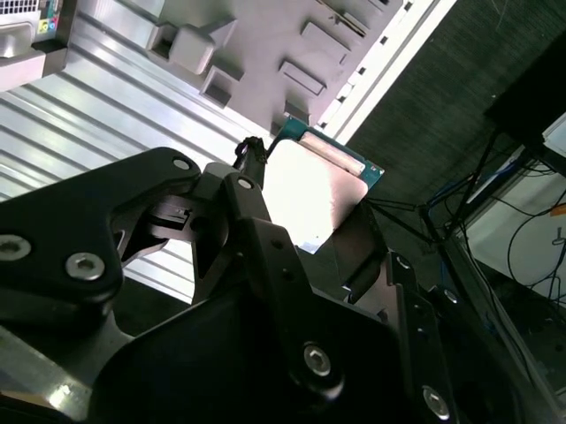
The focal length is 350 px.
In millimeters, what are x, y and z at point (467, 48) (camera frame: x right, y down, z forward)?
(608, -529, 1137)

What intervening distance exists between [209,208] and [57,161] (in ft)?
1.646

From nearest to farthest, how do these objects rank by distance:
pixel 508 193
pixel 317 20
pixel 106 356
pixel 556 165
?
pixel 106 356
pixel 317 20
pixel 556 165
pixel 508 193

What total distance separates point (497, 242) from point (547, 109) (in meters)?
0.587

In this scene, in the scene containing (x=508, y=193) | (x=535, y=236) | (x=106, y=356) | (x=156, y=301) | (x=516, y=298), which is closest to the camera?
(x=106, y=356)

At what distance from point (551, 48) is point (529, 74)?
95mm

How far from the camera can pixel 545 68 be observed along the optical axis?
110.9 centimetres

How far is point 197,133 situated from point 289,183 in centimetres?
35.6

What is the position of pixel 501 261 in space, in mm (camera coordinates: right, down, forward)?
(922, 221, 1455)

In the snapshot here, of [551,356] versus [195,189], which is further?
[551,356]

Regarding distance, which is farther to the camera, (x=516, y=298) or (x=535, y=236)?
(x=516, y=298)

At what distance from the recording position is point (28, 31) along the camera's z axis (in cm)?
34.8

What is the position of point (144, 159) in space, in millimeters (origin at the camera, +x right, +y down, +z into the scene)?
(-39, -14, 99)

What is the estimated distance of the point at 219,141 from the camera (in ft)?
1.552

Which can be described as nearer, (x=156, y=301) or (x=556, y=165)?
(x=556, y=165)

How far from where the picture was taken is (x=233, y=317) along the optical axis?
75mm

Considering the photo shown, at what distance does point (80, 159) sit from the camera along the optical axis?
0.498m

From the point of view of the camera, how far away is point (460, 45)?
113.3 cm

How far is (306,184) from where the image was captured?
14.4 cm

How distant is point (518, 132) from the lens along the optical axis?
3.579ft

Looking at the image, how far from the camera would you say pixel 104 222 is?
0.243 feet

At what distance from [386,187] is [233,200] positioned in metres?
1.411

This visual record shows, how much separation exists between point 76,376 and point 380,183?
4.734 feet
